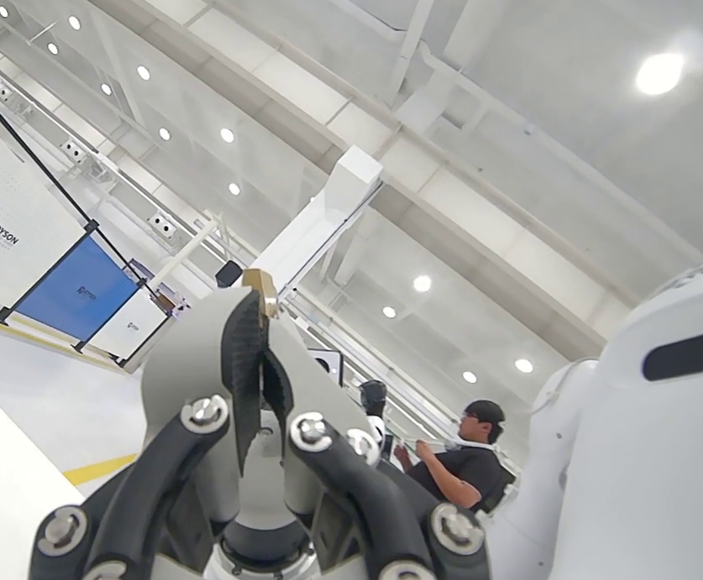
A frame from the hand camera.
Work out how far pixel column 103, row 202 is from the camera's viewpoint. It's roughly 616 cm from the lens.
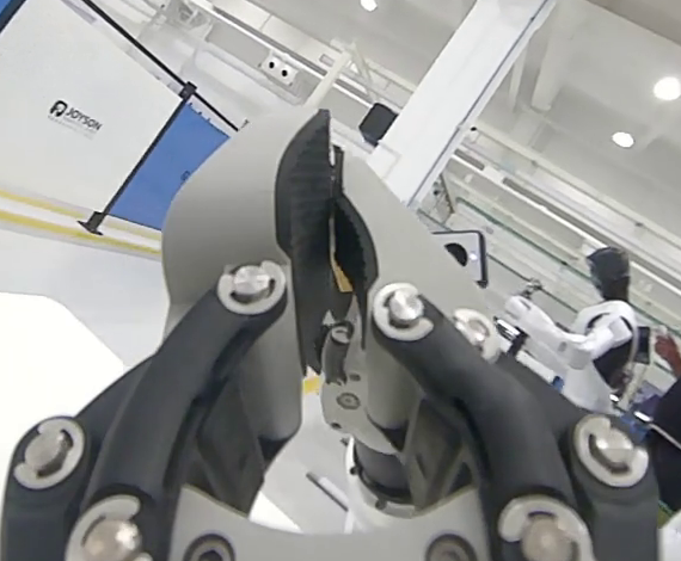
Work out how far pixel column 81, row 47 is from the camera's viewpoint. It's roughly 267 cm from the lens.
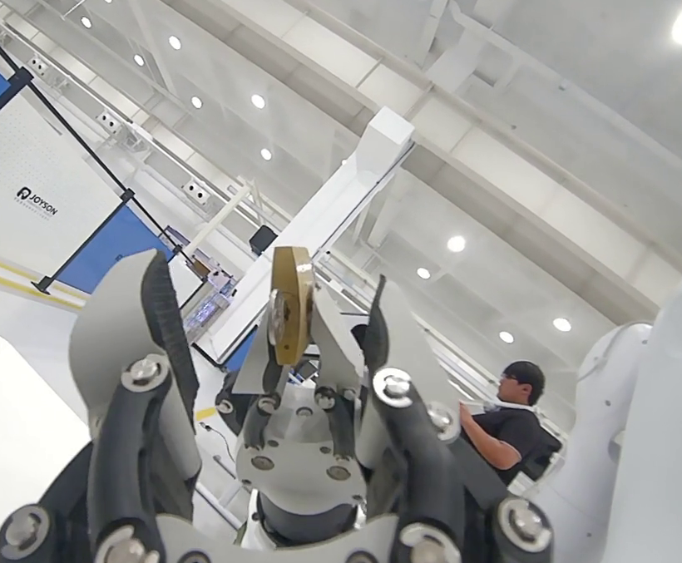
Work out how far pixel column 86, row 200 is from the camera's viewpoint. It's roughly 288 cm from the lens.
